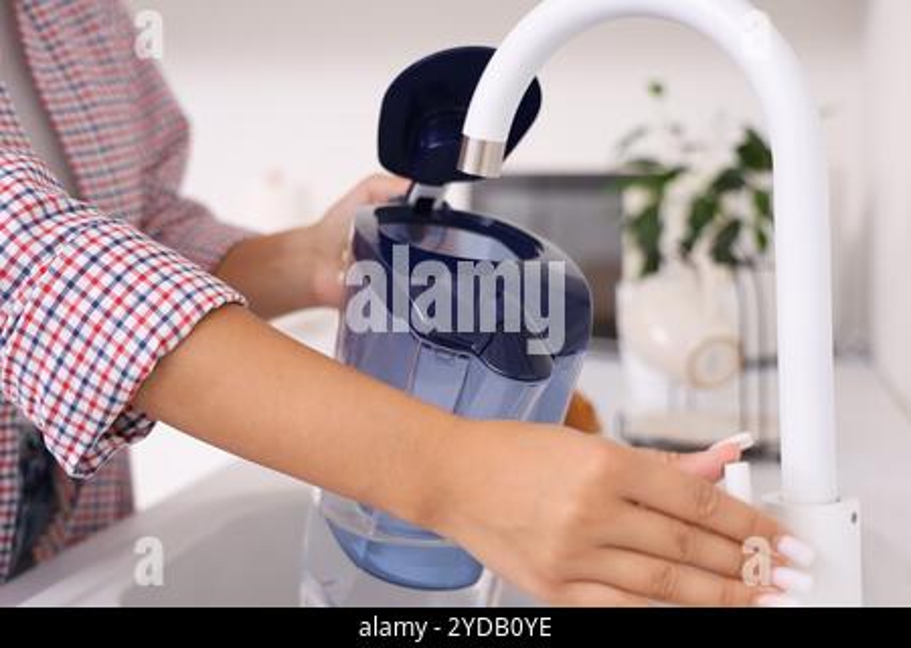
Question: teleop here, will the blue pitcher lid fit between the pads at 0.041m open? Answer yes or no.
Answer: No.

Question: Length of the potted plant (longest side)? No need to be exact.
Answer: 0.4m.

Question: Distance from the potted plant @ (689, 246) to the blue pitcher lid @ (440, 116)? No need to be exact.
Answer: 1.0m.

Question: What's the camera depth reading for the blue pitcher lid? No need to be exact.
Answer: 1.1m.

